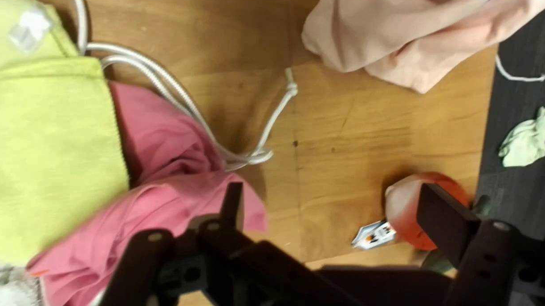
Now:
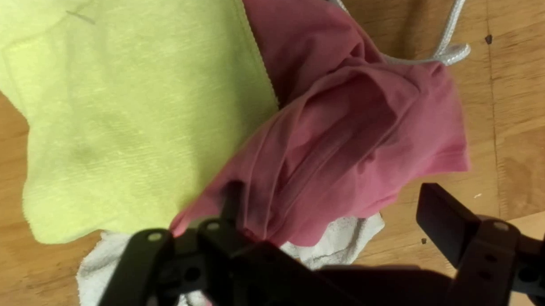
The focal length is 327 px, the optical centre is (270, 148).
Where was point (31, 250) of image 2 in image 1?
out of view
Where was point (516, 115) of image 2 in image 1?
[313, 192]
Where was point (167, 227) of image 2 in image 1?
[28, 259]
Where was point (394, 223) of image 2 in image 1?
hidden
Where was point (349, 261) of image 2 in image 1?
hidden
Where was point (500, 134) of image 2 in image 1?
[302, 204]
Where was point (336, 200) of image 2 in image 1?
hidden
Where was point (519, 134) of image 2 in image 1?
[315, 205]
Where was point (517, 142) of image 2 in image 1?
[313, 210]
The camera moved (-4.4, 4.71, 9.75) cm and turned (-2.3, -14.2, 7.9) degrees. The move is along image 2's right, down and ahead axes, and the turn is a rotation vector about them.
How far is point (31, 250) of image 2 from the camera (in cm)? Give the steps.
In image 1: out of view, so can't triangulate
Estimated depth ≈ 27.2 cm
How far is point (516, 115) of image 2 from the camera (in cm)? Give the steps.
In image 1: (313, 192)
Lens distortion: small
Without the rotation = (313, 192) rotated by (2.3, 14.2, -7.9) degrees = (405, 169)
Parallax in x = 405 - 516 = -111 px
Pixels from centre = 405 - 270 = 135 px
Depth = (focal length * move right - pixels from centre * move ahead) / parallax = (327 * (-4.4) - 135 * 9.75) / (-111) = (-1438.8 - 1316.25) / (-111) = -2755.05 / (-111) = 24.8 cm
